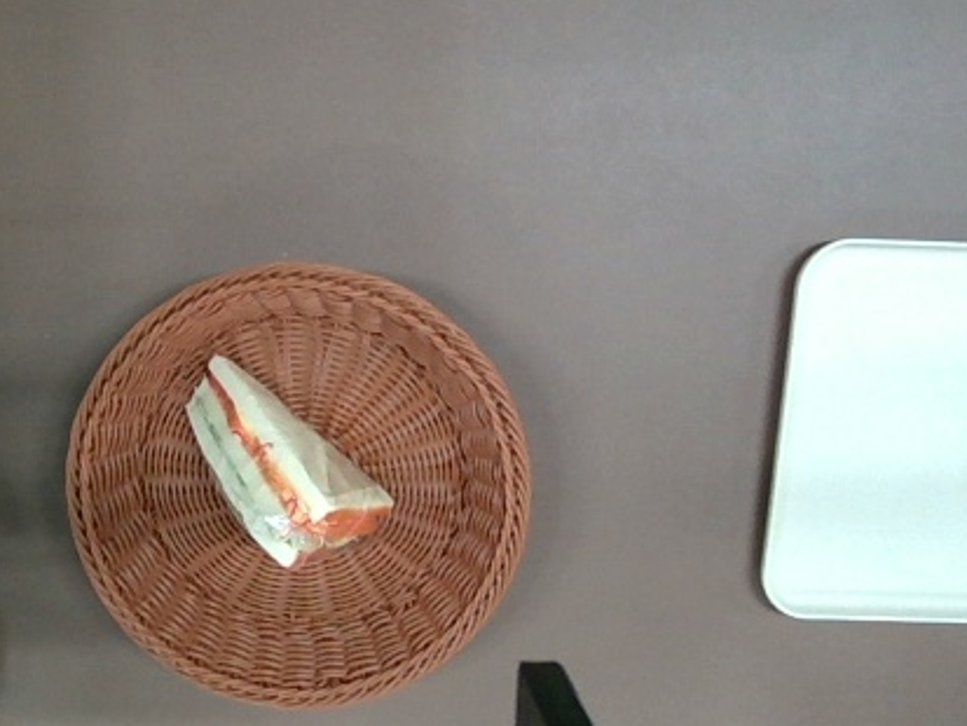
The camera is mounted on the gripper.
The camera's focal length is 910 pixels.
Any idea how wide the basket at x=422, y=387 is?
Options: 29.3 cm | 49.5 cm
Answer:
29.3 cm
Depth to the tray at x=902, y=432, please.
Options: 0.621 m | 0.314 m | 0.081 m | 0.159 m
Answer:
0.621 m
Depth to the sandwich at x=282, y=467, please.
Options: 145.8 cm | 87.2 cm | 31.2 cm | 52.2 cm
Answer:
52.2 cm
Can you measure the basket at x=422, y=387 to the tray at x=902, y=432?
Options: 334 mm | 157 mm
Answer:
334 mm
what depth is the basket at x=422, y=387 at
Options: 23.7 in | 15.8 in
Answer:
23.7 in
